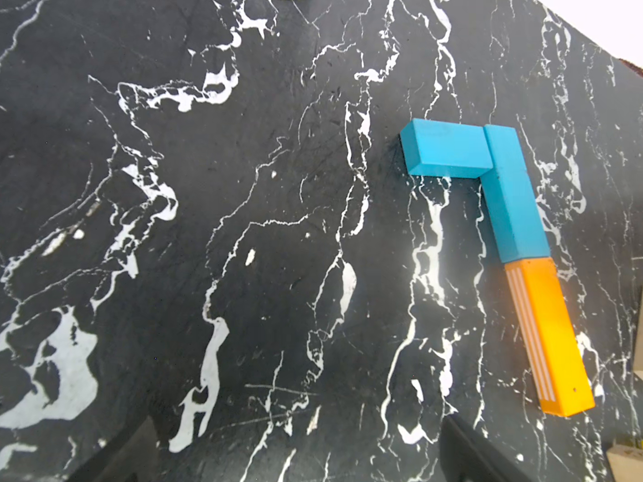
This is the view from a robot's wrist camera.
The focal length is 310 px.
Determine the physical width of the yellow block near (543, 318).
It's about 3.1 cm across.
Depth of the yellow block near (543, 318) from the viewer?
18.8 cm from the camera.
